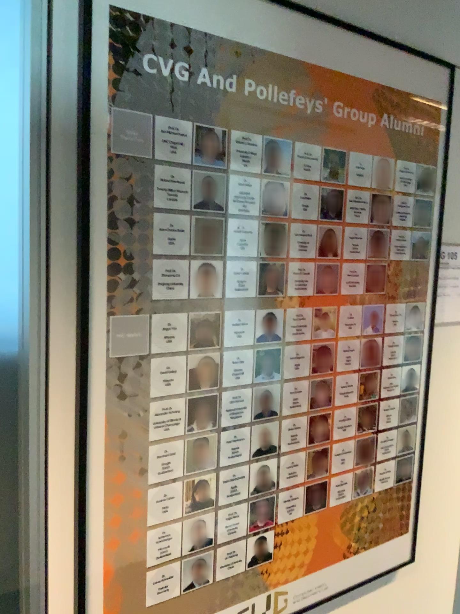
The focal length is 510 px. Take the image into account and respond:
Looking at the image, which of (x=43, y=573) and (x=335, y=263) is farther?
(x=335, y=263)

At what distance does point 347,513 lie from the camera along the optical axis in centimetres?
123

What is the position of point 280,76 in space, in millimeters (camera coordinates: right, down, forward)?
(99, -432, 994)

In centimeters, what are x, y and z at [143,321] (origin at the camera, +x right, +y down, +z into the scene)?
(-15, 4, 89)

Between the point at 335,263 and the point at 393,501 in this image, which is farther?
the point at 393,501

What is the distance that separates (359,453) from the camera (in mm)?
1233

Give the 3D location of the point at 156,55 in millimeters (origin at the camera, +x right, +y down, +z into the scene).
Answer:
(-122, -406, 852)

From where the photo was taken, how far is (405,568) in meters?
1.42

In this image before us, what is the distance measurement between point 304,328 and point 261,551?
48 centimetres

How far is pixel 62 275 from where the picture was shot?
2.72 feet

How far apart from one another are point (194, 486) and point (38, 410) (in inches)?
13.3

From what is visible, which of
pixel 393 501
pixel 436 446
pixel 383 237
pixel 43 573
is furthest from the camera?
pixel 436 446

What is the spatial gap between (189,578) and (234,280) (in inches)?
23.1

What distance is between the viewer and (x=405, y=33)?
1.20 meters

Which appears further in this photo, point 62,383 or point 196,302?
point 196,302

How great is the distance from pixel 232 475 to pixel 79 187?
2.04 feet

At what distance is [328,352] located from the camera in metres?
1.14

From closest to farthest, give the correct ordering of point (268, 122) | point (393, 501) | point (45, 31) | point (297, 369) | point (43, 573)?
point (45, 31), point (43, 573), point (268, 122), point (297, 369), point (393, 501)

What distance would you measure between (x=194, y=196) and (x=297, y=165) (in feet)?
0.81

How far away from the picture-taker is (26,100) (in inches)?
32.2

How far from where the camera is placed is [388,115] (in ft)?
3.84

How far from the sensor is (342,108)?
1.09 meters

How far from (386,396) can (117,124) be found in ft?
2.90
